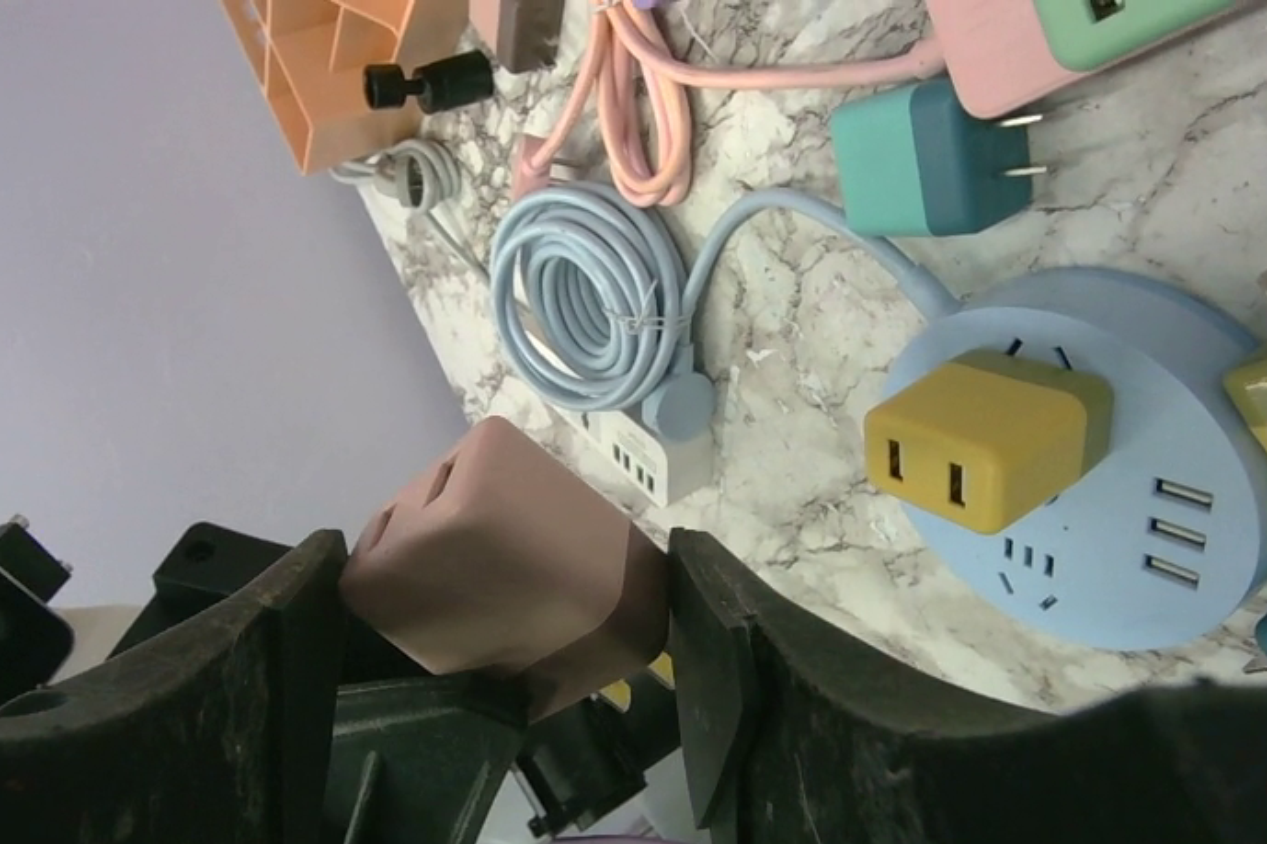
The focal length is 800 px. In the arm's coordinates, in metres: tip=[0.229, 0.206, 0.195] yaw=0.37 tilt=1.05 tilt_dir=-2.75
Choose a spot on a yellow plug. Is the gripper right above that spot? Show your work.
Yellow plug: at (984, 436)
Spot straight below the gripper: (1116, 244)
Error right in the image ≈ 0.021 m, ignoring height (the point only appears left of the landing spot because of the viewpoint)
Error up in the image ≈ -0.016 m
Image right, in the arm's axes = (cos(yaw), sin(yaw)) = (cos(0.37), sin(0.37)) = (0.932, 0.362)
Image up, in the arm's axes = (-sin(yaw), cos(yaw)) = (-0.362, 0.932)
Move = error right * image right + error up * image up = 0.021 * (0.932, 0.362) + (-0.016) * (-0.362, 0.932) = (0.025, -0.007) m
Target = tip + move = (0.229, 0.206) + (0.025, -0.007) = (0.254, 0.199) m
Distance to move = sqrt(0.025^2 + (-0.007)^2) = 0.026 m
Lined up (within 0.02 m)? 0.026 >= 0.02, so no
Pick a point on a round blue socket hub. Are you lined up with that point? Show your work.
Round blue socket hub: at (1137, 559)
Spot straight below the gripper: (1116, 244)
Error right in the image ≈ 0.058 m
Error up in the image ≈ -0.053 m
Image right, in the arm's axes = (cos(yaw), sin(yaw)) = (cos(0.37), sin(0.37)) = (0.932, 0.362)
Image up, in the arm's axes = (-sin(yaw), cos(yaw)) = (-0.362, 0.932)
Move = error right * image right + error up * image up = 0.058 * (0.932, 0.362) + (-0.053) * (-0.362, 0.932) = (0.073, -0.028) m
Target = tip + move = (0.229, 0.206) + (0.073, -0.028) = (0.302, 0.178) m
Distance to move = sqrt(0.073^2 + (-0.028)^2) = 0.078 m
Lined up (within 0.02 m)? 0.078 >= 0.02, so no
